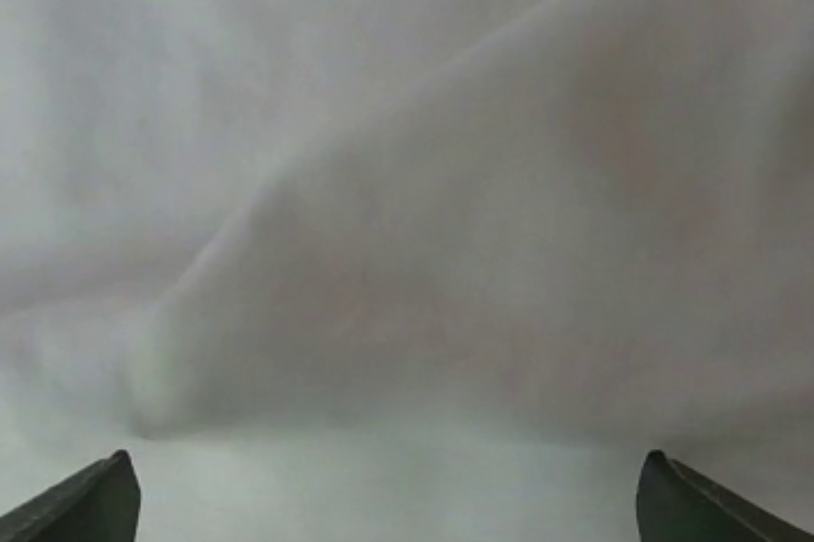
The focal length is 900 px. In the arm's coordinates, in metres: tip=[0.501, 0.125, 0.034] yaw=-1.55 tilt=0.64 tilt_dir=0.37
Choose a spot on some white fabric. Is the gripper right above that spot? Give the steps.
White fabric: pixel (63, 164)
Where the gripper would land: (409, 441)
Error right in the image ≈ -0.066 m
Error up in the image ≈ 0.049 m
Image right, in the arm's axes = (cos(yaw), sin(yaw)) = (cos(-1.55), sin(-1.55)) = (0.021, -1.000)
Image up, in the arm's axes = (-sin(yaw), cos(yaw)) = (1.000, 0.021)
Move = error right × image right + error up × image up = -0.066 × (0.021, -1.000) + 0.049 × (1.000, 0.021) = (0.048, 0.067) m
Goal = tip + move = (0.501, 0.125) + (0.048, 0.067) = (0.549, 0.192) m
Distance to move = √(0.048² + 0.067²) = 0.082 m
Lined up (within 0.02 m)? 0.082 ≥ 0.02, so no
